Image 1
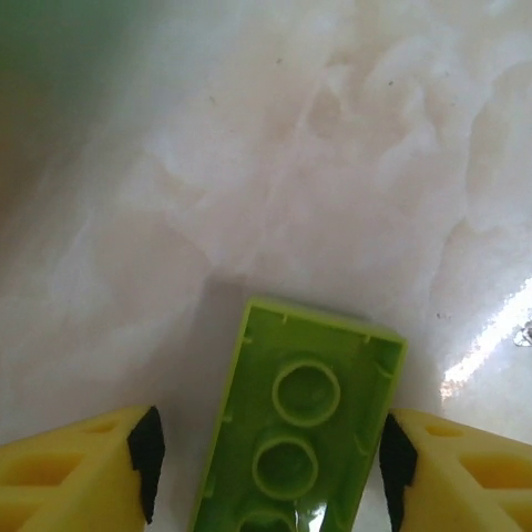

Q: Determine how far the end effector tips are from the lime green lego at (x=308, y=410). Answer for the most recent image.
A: 1.1 cm.
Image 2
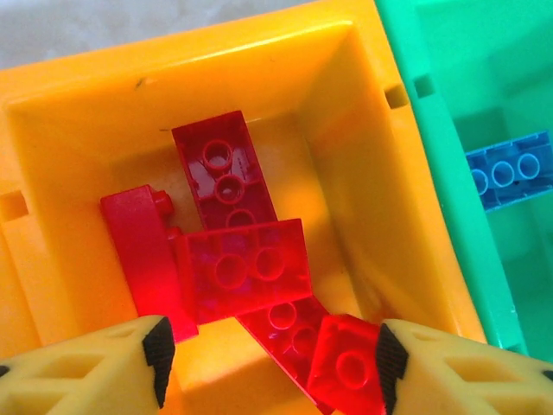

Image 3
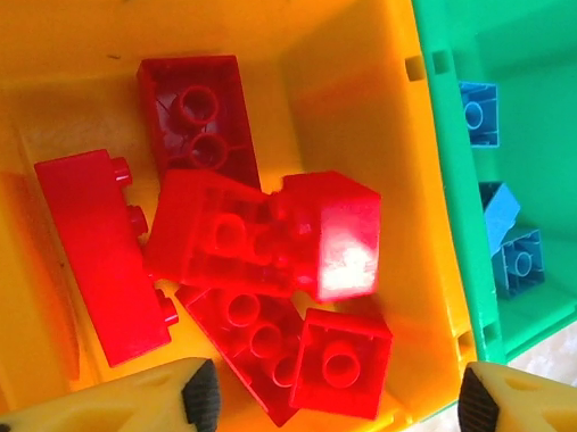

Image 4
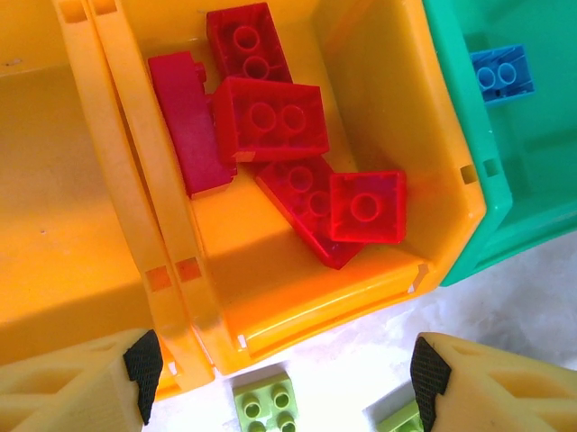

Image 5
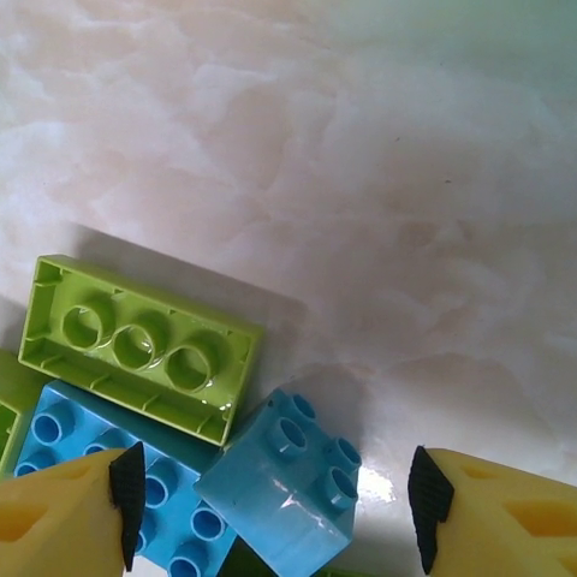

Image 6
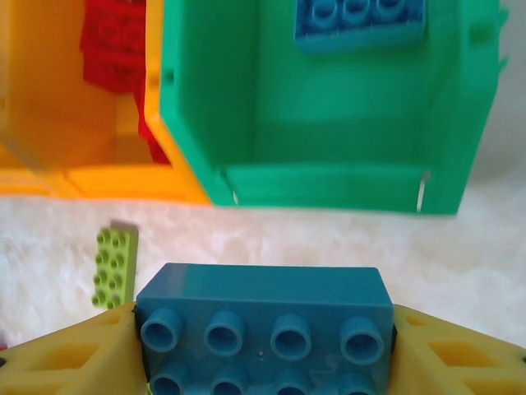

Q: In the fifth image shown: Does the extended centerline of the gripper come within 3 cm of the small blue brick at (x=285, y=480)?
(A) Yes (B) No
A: (A)
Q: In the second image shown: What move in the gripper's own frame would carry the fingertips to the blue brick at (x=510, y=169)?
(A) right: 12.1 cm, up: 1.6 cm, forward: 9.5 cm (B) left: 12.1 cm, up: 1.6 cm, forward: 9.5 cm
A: (A)
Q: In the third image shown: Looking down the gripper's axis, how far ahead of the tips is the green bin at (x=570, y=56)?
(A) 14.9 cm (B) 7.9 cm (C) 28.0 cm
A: (A)
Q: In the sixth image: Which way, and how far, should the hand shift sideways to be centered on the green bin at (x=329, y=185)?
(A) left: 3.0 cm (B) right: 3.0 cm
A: (B)
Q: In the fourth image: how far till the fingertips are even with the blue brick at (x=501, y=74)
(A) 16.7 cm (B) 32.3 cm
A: (A)
